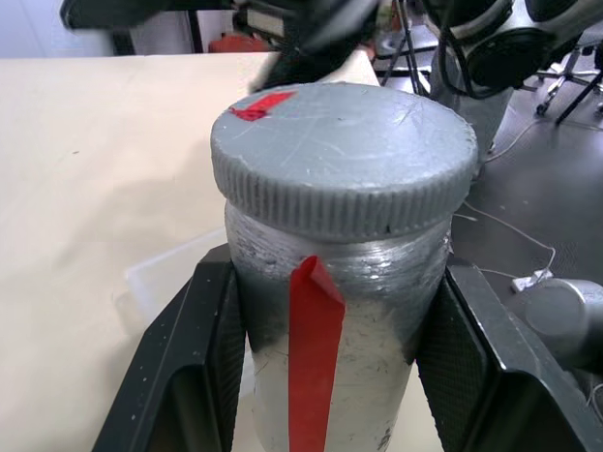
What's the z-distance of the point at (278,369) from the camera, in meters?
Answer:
Its depth is about 0.080 meters.
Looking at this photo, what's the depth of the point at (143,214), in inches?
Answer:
It's about 13.1 inches away.
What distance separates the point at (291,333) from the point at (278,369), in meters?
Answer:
0.017 meters or so.
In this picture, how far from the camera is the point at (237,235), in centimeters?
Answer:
Approximately 7.0 centimeters.
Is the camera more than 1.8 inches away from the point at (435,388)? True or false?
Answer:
True.
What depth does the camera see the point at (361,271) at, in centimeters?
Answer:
The point at (361,271) sits about 6.2 centimeters away.
